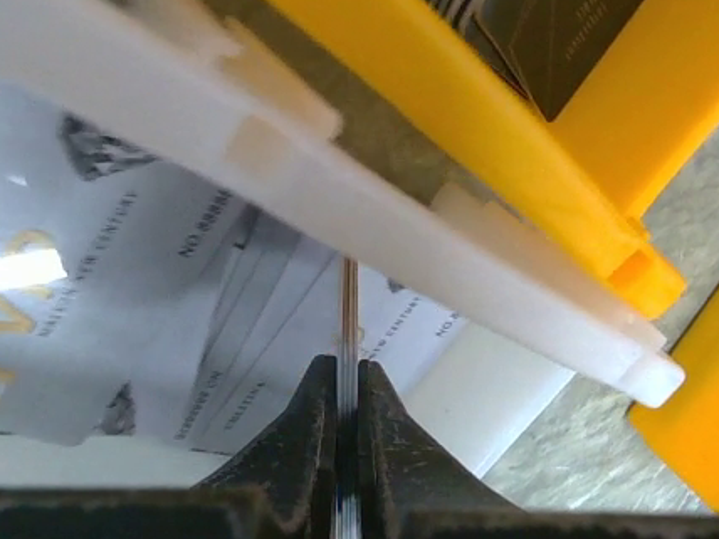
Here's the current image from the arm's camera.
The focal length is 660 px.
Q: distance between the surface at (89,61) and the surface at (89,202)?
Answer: 7.3 cm.
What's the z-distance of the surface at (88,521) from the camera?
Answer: 3.1 cm.
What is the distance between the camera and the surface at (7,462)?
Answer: 15.2 cm.
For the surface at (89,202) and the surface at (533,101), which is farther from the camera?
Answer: The surface at (533,101).
